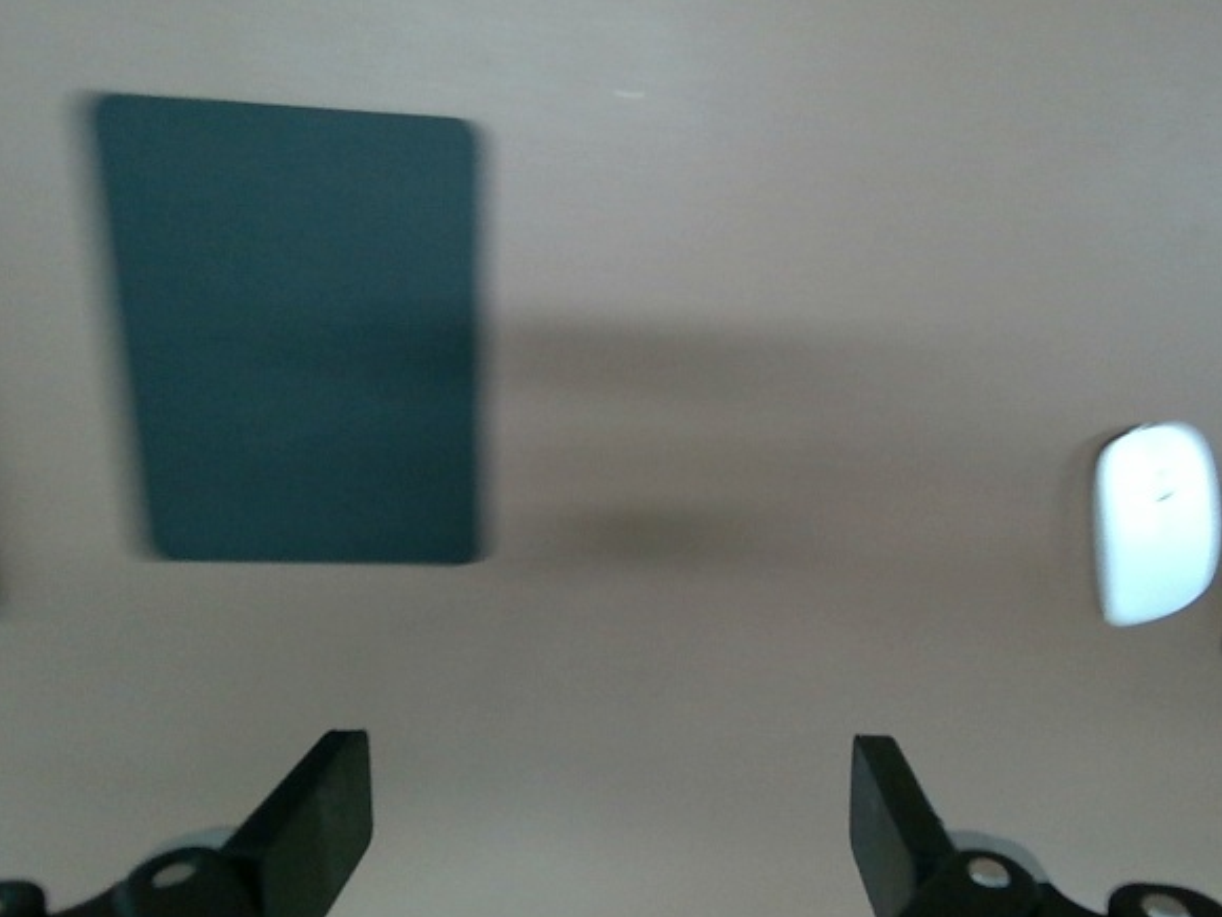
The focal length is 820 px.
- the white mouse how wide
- approximately 3 inches
